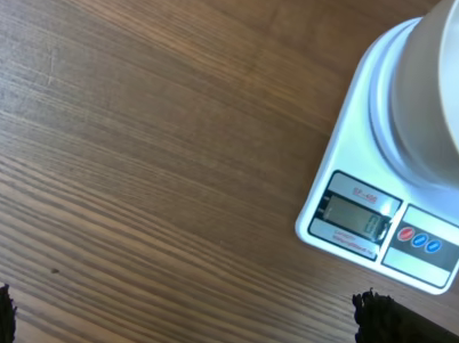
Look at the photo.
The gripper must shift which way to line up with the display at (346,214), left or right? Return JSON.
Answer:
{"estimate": "right"}
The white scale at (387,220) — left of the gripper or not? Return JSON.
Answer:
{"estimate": false}
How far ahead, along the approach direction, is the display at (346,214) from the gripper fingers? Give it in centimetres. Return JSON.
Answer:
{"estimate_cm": 18.1}
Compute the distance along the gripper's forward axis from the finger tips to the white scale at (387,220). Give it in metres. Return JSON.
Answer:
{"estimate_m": 0.185}
